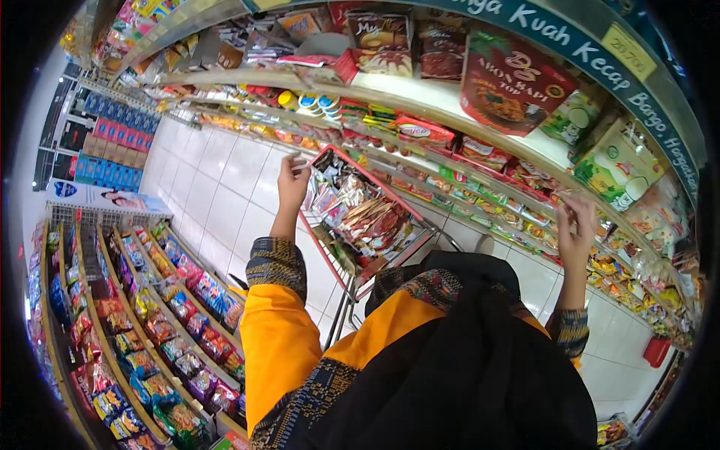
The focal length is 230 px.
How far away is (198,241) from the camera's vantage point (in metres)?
1.691

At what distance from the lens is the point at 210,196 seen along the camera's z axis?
1.657 metres

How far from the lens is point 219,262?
1.528m

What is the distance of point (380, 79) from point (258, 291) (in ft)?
1.326

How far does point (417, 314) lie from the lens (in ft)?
0.765

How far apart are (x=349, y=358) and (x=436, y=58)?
43.4 cm

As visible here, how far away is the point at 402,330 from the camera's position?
0.696ft

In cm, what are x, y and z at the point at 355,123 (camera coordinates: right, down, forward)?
(-2.0, -25.7, 56.7)

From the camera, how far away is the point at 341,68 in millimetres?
320

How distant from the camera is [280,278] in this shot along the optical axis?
32.4cm

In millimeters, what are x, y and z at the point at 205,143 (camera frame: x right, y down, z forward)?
(-1543, -755, 1772)

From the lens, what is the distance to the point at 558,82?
0.454 ft

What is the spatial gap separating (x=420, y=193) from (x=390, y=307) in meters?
0.867

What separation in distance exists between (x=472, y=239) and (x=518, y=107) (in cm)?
104.1

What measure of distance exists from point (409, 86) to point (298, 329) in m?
0.415

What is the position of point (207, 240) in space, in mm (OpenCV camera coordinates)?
(-1332, 167, 1643)

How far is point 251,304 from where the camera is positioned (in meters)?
0.296

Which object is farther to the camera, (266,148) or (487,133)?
(266,148)

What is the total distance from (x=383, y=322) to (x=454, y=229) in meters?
1.065
